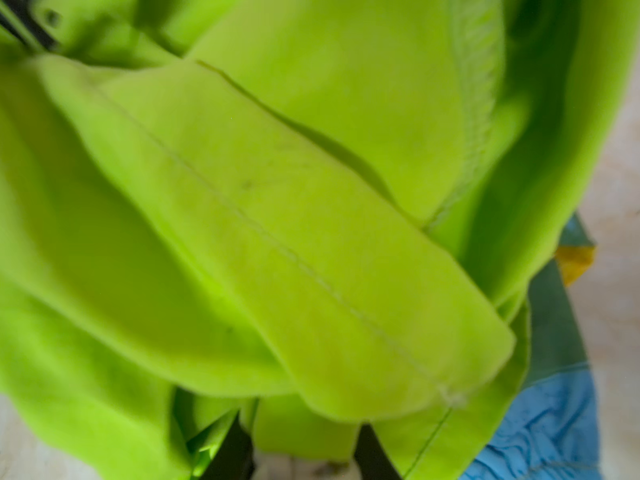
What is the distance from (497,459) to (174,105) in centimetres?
19.9

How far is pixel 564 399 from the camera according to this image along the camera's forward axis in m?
0.146

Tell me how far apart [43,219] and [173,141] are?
4.6 cm

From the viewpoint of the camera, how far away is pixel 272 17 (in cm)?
7.3

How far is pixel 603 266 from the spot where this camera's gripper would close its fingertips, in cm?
19.4

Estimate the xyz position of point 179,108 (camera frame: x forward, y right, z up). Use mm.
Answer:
(75, -41, 36)

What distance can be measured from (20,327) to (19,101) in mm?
73

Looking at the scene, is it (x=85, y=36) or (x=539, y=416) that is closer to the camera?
(x=85, y=36)

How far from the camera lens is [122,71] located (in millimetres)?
85

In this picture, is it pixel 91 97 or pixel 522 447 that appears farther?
pixel 522 447

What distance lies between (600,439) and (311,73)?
21.5 centimetres

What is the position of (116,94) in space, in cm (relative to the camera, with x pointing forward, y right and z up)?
(7.8, -6.3, 4.2)

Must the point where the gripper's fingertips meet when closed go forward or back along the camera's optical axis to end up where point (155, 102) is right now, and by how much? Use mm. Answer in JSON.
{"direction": "back", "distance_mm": 19}

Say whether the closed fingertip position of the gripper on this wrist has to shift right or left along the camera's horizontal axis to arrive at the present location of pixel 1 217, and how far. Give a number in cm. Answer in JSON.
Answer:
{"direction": "left", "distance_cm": 8.5}

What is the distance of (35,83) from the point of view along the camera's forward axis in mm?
87

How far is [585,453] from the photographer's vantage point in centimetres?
13.9

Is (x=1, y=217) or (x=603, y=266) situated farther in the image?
(x=603, y=266)

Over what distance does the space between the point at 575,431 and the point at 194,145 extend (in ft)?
0.682

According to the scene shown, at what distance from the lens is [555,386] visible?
14.8 centimetres

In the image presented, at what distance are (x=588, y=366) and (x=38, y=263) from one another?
24.2 centimetres

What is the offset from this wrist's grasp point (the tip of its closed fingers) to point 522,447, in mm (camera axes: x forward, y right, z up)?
(45, 105, -47)

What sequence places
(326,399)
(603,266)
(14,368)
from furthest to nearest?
1. (603,266)
2. (14,368)
3. (326,399)

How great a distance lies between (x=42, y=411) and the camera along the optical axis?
0.099 m

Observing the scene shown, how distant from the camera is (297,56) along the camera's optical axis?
7.3cm

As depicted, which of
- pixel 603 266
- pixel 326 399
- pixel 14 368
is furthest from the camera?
pixel 603 266

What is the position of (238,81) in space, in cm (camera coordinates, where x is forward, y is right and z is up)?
(7.7, -2.4, 4.3)

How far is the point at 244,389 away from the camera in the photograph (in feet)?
0.259
